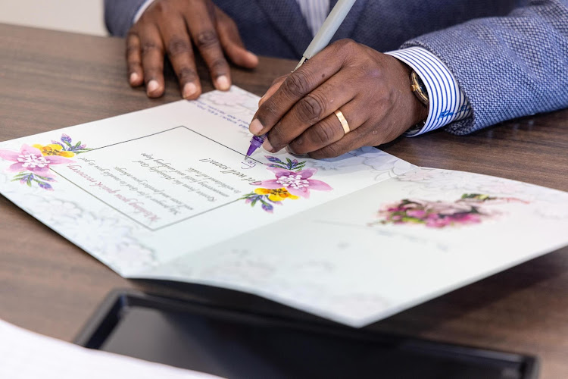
Query: Please estimate how far the spot at pixel (x=274, y=234) lies from the striped shirt cuff @ (x=436, y=89). Roughly is fine. Say it as you would aloud.
Result: nine inches
Query: depth from camera for the striped shirt cuff @ (x=436, y=89)
Roughly is fine. Say it as you would aloud.
Result: thirty inches
Query: whats closer to the camera the spot at pixel (x=188, y=179) or the spot at pixel (x=219, y=317)
Result: the spot at pixel (x=219, y=317)
Query: Please report the distance between the lens and the spot at pixel (x=274, y=234). Roughly is fine. Say it as you would aloud.
Result: twenty-four inches
